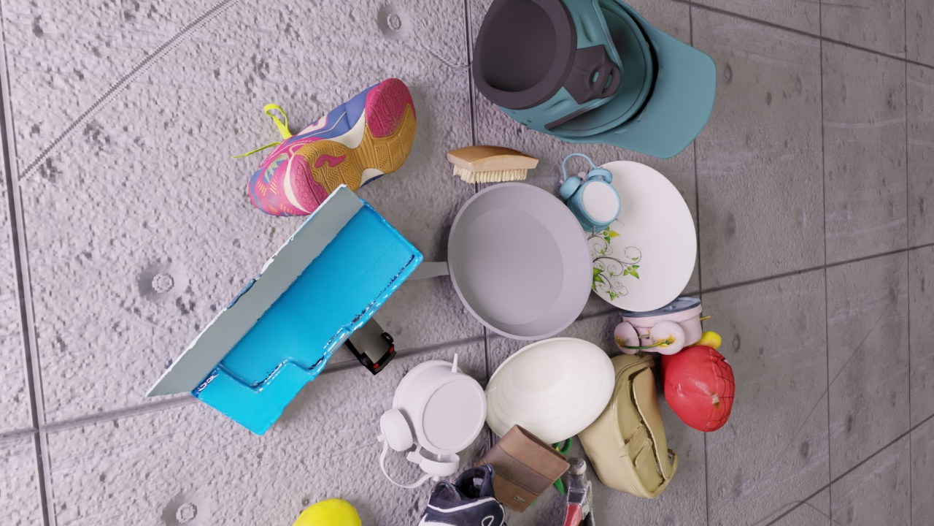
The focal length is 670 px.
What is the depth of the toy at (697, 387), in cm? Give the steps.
Endpoints: (705, 331), (705, 432)
Physical span ~ 15.4 cm
Span in pixels = 432 - 331 = 101 px
Distance = focal length * physical span / span in pixels = 670 * 15.4 / 101 = 102.2 cm
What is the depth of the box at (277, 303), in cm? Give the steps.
Endpoints: (386, 219), (211, 407)
Physical span ~ 24.0 cm
Span in pixels = sqrt((386 - 211)**2 + (407 - 219)**2) = 257 px
Distance = focal length * physical span / span in pixels = 670 * 24.0 / 257 = 62.6 cm
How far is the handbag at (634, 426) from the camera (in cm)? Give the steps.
Endpoints: (615, 356), (650, 498)
Physical span ~ 22.0 cm
Span in pixels = sqrt((650 - 615)**2 + (498 - 356)**2) = 146 px
Distance = focal length * physical span / span in pixels = 670 * 22.0 / 146 = 101.0 cm
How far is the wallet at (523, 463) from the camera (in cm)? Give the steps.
Endpoints: (495, 498), (551, 446)
Physical span ~ 10.0 cm
Span in pixels = sqrt((551 - 495)**2 + (498 - 446)**2) = 76 px
Distance = focal length * physical span / span in pixels = 670 * 10.0 / 76 = 88.2 cm
